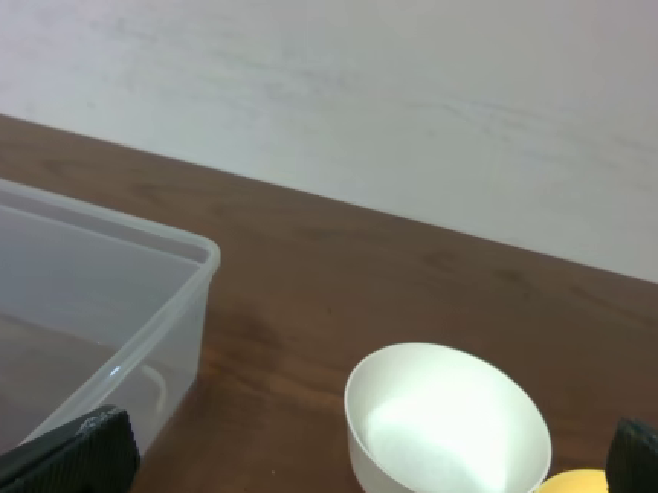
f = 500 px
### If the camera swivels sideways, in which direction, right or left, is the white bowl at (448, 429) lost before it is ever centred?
left

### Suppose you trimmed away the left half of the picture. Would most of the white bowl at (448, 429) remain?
yes

